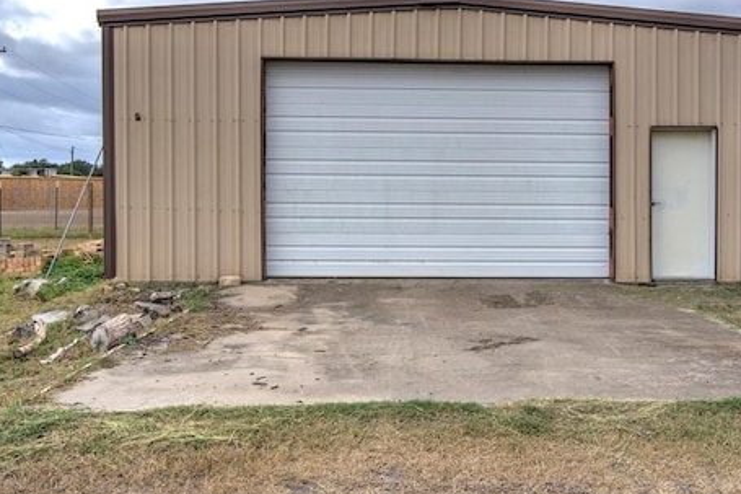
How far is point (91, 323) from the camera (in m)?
7.316
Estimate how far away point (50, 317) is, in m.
7.500
